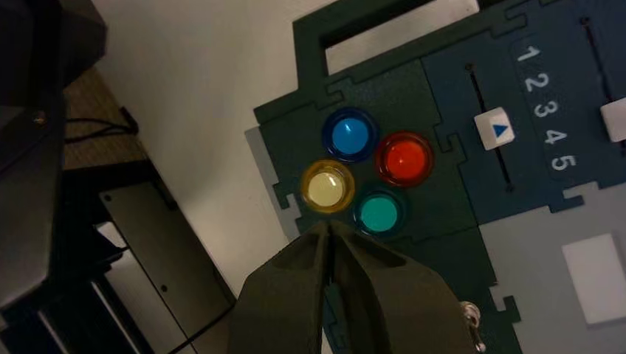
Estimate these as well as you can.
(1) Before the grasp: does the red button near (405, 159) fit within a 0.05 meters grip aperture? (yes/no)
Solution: yes
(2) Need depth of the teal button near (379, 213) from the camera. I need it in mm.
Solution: 183 millimeters
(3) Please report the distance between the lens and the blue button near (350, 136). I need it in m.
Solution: 0.181 meters
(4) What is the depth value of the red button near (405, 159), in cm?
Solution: 17.6 centimeters
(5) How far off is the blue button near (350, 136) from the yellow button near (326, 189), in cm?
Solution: 3.4 centimeters
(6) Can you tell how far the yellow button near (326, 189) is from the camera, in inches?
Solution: 7.5 inches
